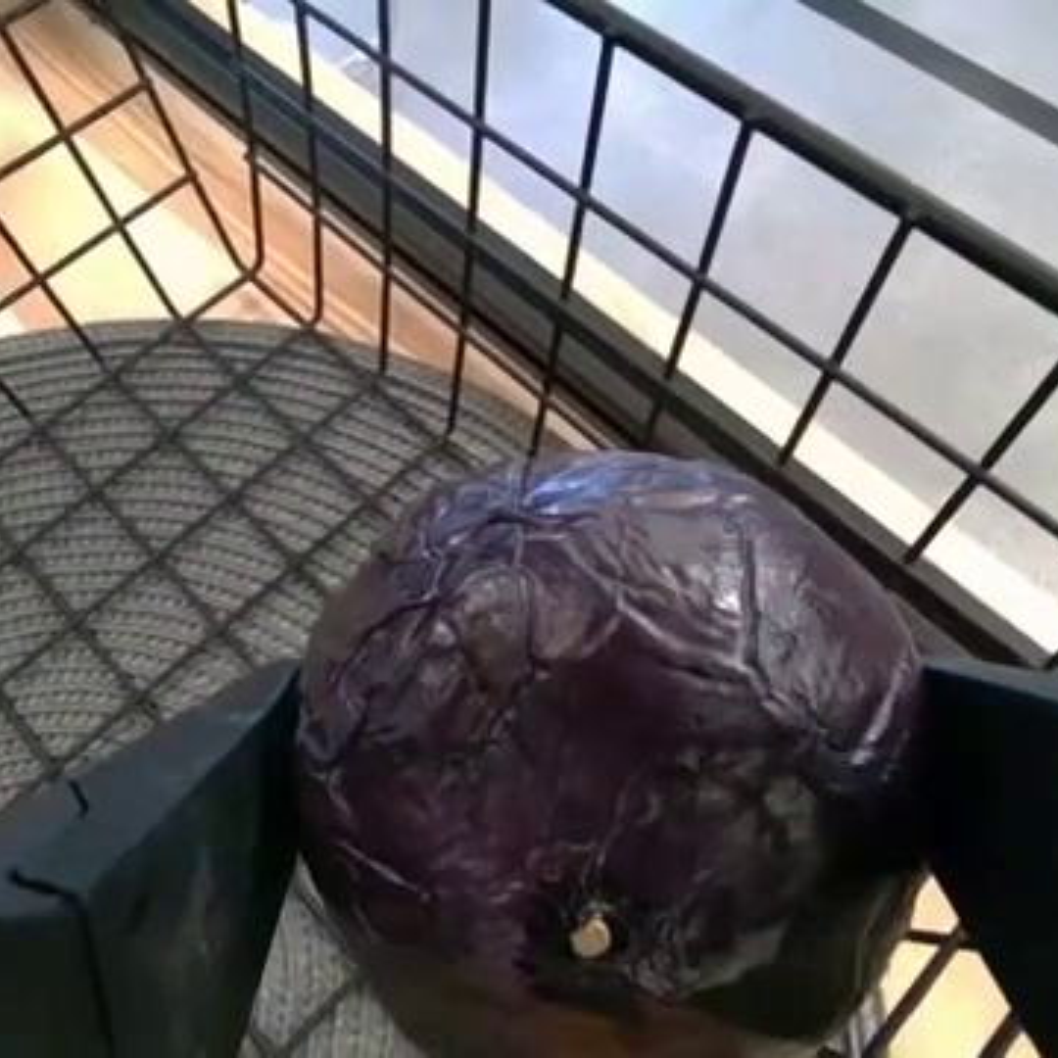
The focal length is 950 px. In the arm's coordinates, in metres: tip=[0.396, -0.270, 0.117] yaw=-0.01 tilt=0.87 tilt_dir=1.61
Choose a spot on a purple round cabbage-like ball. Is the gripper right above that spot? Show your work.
Purple round cabbage-like ball: at (612, 739)
Going straight down, the gripper lands at: (600, 693)
Offset right in the picture ≈ -0.001 m
Offset up in the picture ≈ -0.014 m
Picture right, in the arm's axes = (cos(yaw), sin(yaw)) = (cos(-0.01), sin(-0.01)) = (1.000, -0.010)
Picture up, in the arm's axes = (-sin(yaw), cos(yaw)) = (0.010, 1.000)
Move = offset right · picture right + offset up · picture up = -0.001 · (1.000, -0.010) + (-0.014) · (0.010, 1.000) = (-0.001, -0.014) m
New position = tip + move = (0.396, -0.270) + (-0.001, -0.014) = (0.395, -0.284) m
Distance to move = √((-0.001)² + (-0.014)²) = 0.014 m
Lined up (within 0.02 m)? 0.014 < 0.02, so yes
